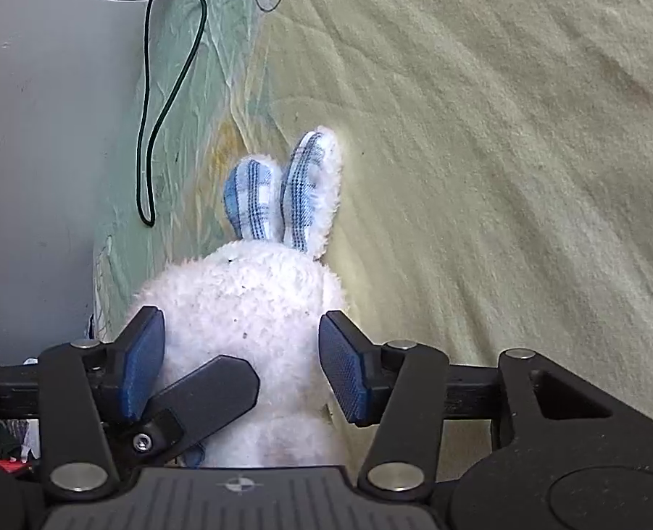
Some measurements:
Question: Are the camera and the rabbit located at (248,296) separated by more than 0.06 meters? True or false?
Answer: True.

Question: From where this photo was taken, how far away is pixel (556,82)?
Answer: ~0.117 meters.

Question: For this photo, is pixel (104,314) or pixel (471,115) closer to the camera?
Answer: Pixel (471,115).

